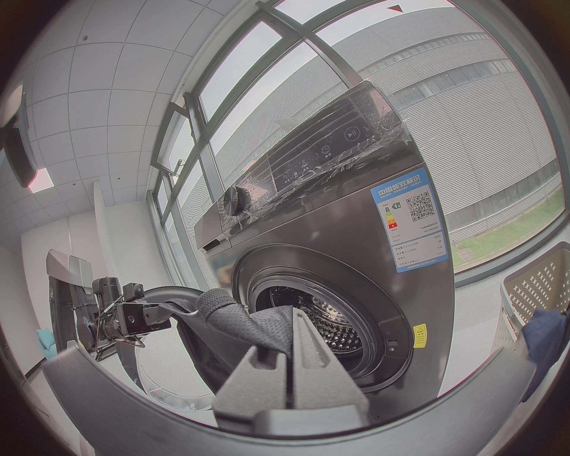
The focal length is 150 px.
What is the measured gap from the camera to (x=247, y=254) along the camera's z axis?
331 millimetres

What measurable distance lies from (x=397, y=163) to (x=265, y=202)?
7.56 inches

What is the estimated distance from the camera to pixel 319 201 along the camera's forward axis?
0.658 ft

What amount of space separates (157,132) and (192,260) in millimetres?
2199

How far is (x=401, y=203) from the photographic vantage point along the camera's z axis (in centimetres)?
14.5

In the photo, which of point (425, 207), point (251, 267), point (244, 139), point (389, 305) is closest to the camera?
point (425, 207)

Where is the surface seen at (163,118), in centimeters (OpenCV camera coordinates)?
(-179.2, -159.9, 156.3)

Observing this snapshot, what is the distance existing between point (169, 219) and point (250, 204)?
3.42 meters

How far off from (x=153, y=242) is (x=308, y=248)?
4126mm

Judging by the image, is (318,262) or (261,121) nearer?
(318,262)

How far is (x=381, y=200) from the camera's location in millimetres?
157

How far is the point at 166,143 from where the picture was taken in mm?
1919

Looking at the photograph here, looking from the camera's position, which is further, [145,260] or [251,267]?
[145,260]

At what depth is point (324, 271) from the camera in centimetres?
23.5

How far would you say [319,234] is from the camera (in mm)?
215

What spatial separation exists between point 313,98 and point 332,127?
3.429 feet

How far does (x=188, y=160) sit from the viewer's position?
1782 mm

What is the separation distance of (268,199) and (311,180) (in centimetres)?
8.0

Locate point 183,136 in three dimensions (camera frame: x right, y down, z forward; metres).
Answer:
(-1.495, -1.324, 1.776)

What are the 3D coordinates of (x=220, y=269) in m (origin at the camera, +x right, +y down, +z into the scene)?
(-0.195, 0.123, 0.427)

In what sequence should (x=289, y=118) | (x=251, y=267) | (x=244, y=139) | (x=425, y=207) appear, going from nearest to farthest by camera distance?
(x=425, y=207)
(x=251, y=267)
(x=289, y=118)
(x=244, y=139)

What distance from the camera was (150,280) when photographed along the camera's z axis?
2591 millimetres

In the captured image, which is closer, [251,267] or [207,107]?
[251,267]
